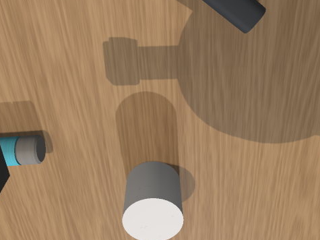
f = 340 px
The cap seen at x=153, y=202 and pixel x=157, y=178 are 1.5 centimeters apart.
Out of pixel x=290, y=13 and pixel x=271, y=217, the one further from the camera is pixel x=271, y=217.
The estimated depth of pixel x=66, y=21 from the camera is 15.2 centimeters.
